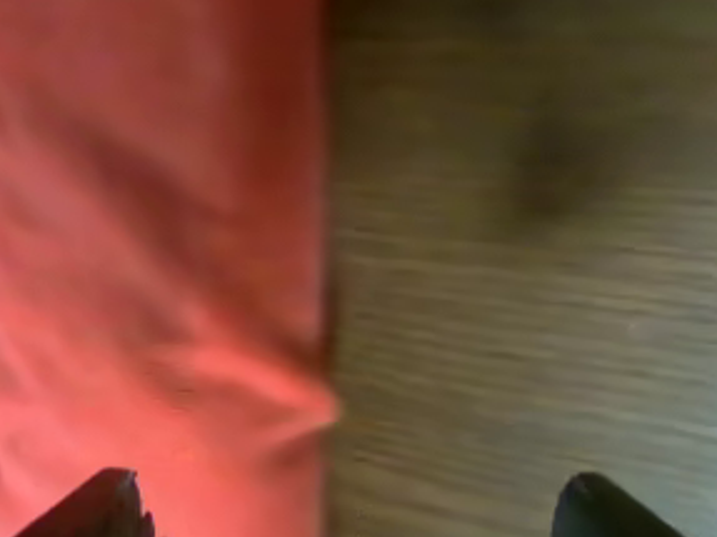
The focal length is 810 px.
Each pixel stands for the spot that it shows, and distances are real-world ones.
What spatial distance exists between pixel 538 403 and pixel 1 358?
0.10m

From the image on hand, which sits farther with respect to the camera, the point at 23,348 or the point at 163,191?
the point at 23,348

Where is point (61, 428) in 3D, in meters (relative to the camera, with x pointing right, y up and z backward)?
(-0.060, -0.032, -0.165)

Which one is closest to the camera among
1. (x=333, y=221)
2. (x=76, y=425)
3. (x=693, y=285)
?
(x=693, y=285)

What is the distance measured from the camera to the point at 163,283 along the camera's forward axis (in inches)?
5.76

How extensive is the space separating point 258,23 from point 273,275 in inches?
1.71

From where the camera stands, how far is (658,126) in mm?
116

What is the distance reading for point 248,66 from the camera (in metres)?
0.13

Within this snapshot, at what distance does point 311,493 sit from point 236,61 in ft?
0.27

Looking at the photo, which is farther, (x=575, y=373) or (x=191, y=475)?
(x=191, y=475)

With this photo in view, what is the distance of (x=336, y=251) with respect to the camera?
14.4 centimetres

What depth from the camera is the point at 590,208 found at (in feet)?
0.41

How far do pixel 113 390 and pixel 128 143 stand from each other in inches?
1.95

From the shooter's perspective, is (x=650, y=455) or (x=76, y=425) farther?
(x=76, y=425)

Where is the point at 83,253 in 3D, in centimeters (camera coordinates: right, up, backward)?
(-5.1, 0.3, -14.9)

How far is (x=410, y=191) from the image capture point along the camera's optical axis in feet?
0.44

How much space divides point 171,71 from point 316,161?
2.8cm

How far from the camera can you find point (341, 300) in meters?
0.15

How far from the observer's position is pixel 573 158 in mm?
123

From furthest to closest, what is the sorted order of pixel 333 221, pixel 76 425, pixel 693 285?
pixel 76 425 → pixel 333 221 → pixel 693 285

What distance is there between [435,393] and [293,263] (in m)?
0.03

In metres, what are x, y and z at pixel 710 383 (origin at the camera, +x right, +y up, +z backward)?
(0.054, -0.017, -0.126)

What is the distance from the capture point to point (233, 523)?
164 millimetres
